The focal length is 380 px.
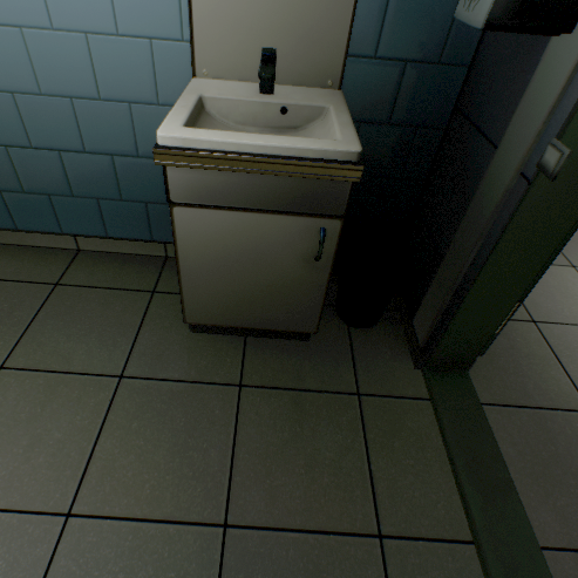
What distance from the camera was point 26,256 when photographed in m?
2.00

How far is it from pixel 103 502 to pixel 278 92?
1.56 metres

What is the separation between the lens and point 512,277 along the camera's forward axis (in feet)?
4.46

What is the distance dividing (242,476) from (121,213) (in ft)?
4.61

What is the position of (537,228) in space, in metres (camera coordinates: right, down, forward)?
(0.77, -0.20, 1.21)

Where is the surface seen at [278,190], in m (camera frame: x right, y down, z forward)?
(-0.04, -0.32, 1.18)

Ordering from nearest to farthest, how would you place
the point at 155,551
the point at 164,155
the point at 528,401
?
1. the point at 164,155
2. the point at 155,551
3. the point at 528,401

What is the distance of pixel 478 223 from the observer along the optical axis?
1317mm

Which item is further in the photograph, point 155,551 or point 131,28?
point 131,28

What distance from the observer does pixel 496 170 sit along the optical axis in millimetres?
1231

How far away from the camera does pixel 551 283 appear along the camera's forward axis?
7.62 feet

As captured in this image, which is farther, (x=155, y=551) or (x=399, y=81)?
(x=399, y=81)

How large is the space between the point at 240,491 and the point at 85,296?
3.96 feet

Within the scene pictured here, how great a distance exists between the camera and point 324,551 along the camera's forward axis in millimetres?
1236

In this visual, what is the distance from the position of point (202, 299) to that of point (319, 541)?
3.06 feet

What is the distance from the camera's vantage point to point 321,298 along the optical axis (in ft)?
5.09

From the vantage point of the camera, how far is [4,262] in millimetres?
1947

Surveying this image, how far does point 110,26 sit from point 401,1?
3.55 ft

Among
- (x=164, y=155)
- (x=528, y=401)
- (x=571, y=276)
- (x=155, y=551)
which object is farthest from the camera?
(x=571, y=276)

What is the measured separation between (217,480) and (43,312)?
3.78 feet

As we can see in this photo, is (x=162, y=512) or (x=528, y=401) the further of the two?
(x=528, y=401)

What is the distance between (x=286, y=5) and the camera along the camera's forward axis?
1.29 m

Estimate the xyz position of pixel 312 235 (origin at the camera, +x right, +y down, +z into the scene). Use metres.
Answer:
(0.08, -0.19, 1.32)
